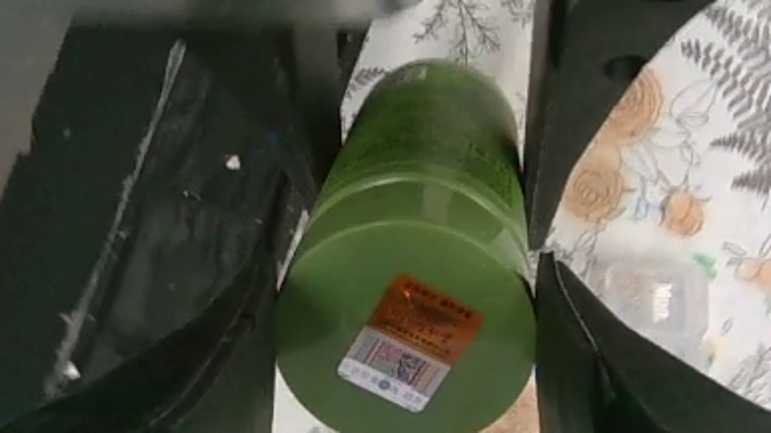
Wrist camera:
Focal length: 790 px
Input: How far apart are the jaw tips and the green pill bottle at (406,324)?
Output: 10 millimetres
